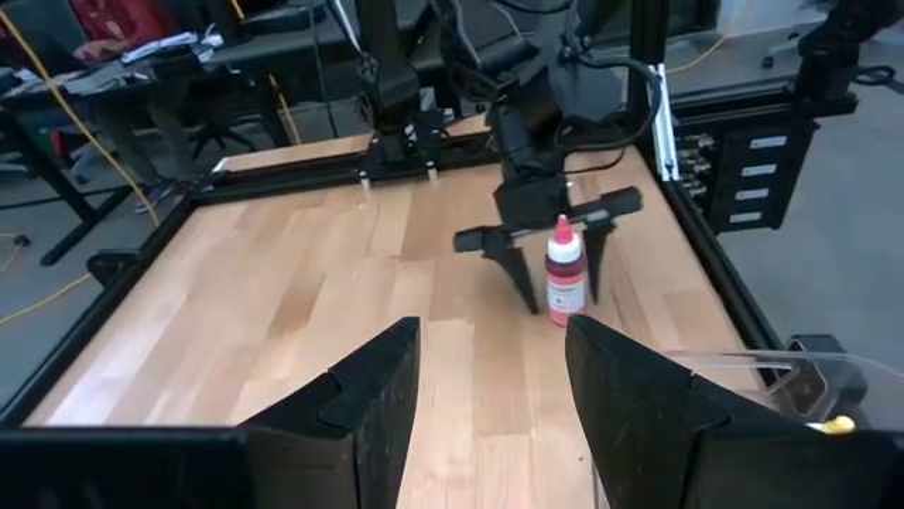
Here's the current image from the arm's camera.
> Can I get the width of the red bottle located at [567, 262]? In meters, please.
0.033 m
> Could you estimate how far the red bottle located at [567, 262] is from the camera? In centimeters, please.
39.0 cm
